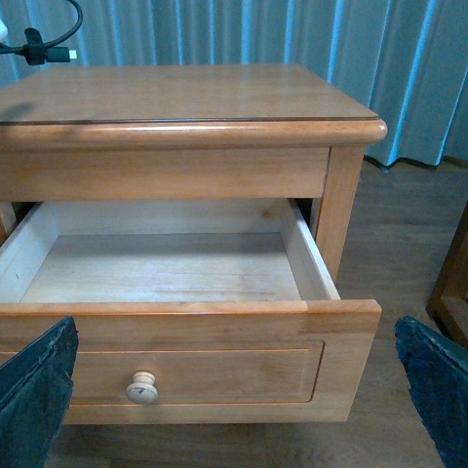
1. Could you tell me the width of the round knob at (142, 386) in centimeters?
2.2 cm.
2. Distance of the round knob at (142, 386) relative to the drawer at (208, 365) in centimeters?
5.5 cm.
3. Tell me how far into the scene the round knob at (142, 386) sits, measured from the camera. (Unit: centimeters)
30.6 cm.
